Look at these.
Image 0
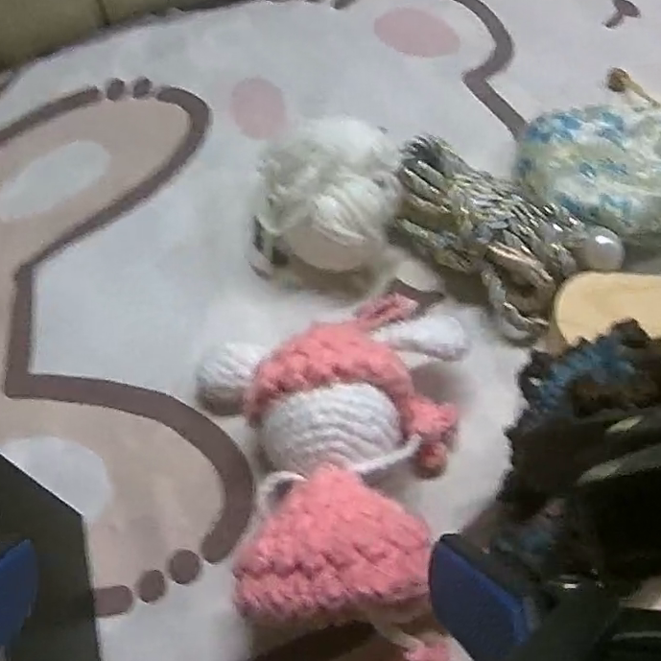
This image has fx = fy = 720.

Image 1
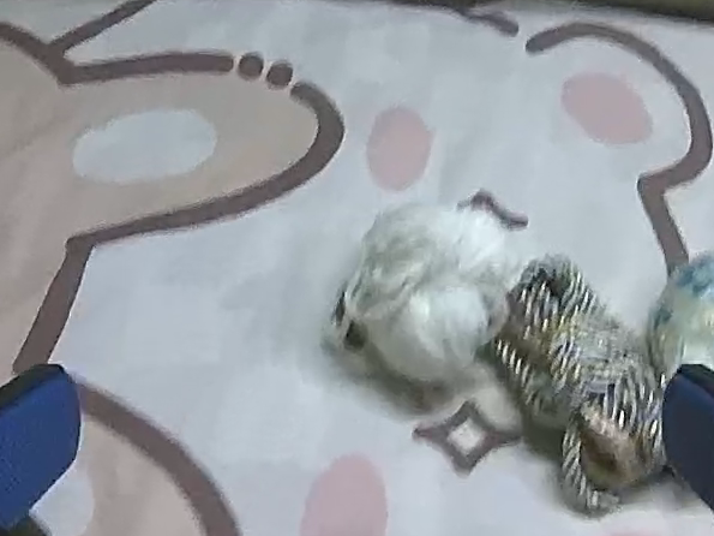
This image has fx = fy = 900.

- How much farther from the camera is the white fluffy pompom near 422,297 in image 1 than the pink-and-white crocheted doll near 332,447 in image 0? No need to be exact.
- 10 cm.
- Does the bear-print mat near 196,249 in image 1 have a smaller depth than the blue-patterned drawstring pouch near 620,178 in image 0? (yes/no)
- No.
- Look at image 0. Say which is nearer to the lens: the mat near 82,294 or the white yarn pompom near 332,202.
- The white yarn pompom.
